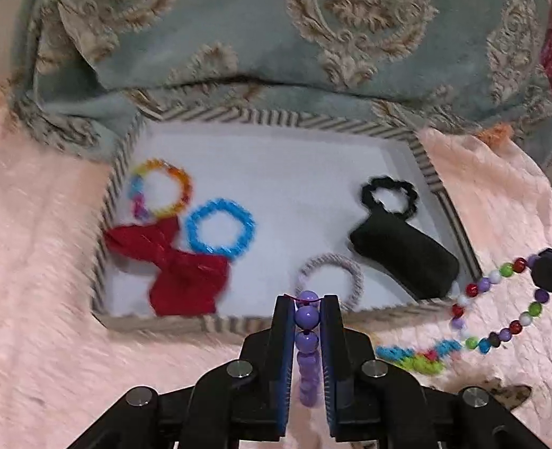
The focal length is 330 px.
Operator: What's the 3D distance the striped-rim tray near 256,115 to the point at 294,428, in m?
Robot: 0.300 metres
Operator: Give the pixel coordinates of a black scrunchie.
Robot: 388,194
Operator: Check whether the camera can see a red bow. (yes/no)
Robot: Yes
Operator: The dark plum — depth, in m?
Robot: I can't spot any dark plum.
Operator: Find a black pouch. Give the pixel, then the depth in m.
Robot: 407,258, 0.267 metres
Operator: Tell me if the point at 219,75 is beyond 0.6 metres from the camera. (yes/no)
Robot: No
